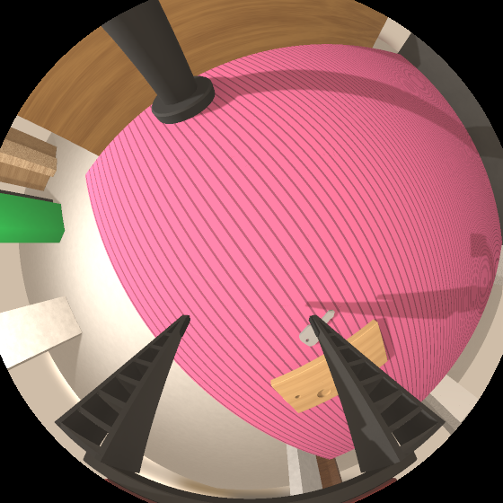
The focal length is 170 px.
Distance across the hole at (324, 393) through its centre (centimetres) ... 1.9
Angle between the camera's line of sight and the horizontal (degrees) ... 86
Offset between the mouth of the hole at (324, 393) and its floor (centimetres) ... 0.3
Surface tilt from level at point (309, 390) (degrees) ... 0
